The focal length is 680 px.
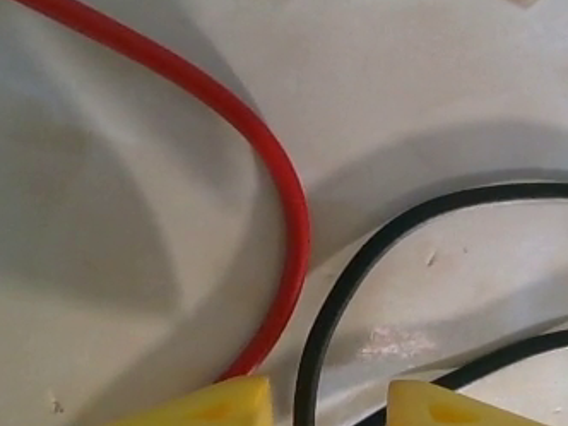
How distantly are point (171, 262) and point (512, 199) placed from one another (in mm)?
52

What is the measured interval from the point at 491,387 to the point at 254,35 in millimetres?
71

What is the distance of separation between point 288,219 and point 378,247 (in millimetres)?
15

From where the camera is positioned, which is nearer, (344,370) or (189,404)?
(189,404)

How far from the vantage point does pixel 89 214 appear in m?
0.089

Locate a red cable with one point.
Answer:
(130,43)

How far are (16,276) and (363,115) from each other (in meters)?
0.050

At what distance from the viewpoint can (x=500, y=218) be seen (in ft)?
0.339

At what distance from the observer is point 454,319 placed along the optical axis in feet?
0.352

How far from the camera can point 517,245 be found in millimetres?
106

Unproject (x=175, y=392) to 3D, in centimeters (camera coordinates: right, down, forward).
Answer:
(-1.5, 2.6, 10.0)

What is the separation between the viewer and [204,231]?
93 millimetres

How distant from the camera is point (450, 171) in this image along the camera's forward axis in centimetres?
9.9

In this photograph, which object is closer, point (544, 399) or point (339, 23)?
point (339, 23)

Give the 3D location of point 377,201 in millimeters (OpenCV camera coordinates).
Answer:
(14, -2, 98)

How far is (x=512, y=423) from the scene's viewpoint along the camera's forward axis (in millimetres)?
77

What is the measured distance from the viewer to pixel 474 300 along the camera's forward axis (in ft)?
0.352
